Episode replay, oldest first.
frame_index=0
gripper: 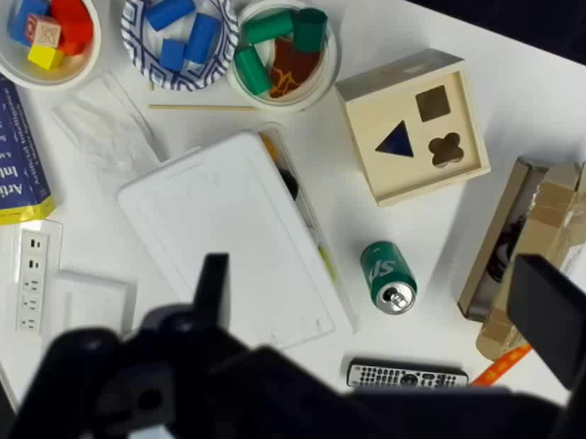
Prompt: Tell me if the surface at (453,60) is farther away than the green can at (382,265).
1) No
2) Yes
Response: 1)

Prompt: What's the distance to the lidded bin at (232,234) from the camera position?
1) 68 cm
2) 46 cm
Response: 1)

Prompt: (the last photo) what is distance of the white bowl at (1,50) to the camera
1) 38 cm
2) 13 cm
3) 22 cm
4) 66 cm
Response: 4)

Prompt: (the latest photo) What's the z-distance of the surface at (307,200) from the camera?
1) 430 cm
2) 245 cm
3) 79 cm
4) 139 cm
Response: 3)

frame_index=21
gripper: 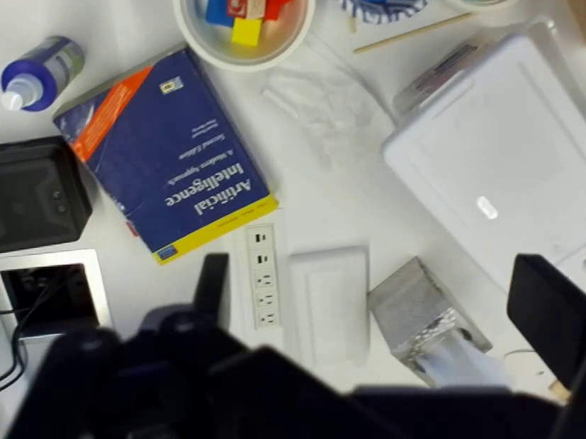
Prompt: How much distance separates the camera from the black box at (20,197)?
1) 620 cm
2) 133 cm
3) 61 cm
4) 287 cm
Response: 3)

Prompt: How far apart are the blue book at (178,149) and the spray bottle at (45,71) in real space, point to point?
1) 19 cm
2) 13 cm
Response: 1)

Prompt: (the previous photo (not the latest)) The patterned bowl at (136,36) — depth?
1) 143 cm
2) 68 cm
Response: 2)

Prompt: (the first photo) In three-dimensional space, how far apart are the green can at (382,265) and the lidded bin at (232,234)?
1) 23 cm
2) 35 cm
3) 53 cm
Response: 1)

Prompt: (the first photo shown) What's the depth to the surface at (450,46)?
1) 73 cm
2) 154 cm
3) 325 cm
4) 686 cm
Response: 1)

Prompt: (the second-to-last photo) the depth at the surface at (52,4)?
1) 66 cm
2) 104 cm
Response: 1)

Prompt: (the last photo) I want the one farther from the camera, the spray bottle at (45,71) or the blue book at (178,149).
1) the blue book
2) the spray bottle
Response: 1)

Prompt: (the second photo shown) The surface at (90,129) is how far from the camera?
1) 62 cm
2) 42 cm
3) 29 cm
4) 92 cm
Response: 1)

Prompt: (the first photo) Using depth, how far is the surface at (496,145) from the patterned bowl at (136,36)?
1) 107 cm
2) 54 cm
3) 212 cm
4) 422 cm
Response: 2)

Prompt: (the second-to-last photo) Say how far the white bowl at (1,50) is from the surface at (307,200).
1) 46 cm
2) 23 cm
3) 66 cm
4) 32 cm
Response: 1)

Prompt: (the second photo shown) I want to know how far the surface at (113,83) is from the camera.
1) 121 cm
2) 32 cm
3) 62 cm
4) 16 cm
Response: 3)

